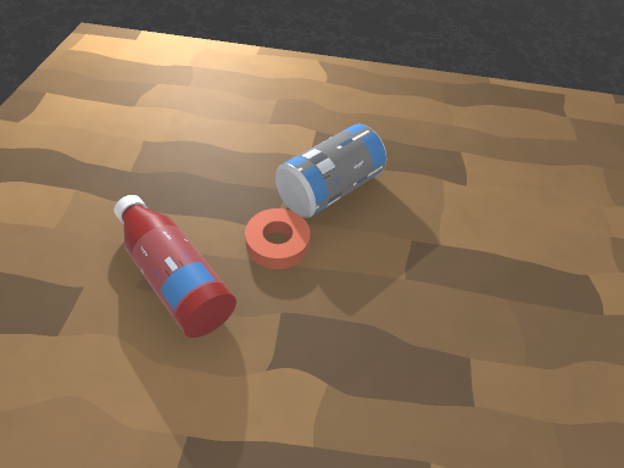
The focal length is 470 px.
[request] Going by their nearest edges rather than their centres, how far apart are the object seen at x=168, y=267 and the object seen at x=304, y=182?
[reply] 12 centimeters
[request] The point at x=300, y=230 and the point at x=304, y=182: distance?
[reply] 5 centimeters
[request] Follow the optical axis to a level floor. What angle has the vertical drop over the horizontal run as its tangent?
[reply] 50 deg
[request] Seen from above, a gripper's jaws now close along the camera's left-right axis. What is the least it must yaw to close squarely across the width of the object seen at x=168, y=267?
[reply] 44 deg
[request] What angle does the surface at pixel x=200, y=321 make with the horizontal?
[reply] 90 deg
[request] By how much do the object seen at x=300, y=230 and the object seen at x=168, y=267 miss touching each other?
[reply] 5 centimeters
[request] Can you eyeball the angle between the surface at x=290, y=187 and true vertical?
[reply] 0 deg
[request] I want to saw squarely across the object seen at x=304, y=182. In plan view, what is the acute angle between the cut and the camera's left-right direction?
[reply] 43 deg
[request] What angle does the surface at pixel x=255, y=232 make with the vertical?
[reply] 90 deg
